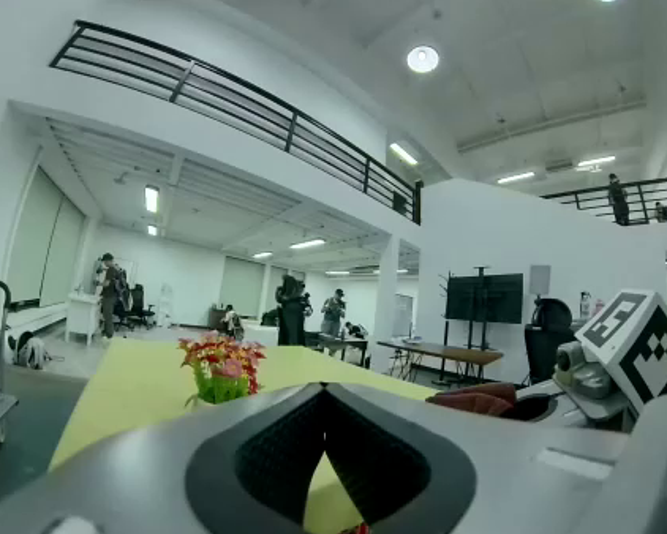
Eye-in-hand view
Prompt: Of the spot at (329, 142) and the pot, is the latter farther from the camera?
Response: No.

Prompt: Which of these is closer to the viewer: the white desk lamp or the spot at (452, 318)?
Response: Not in the image.

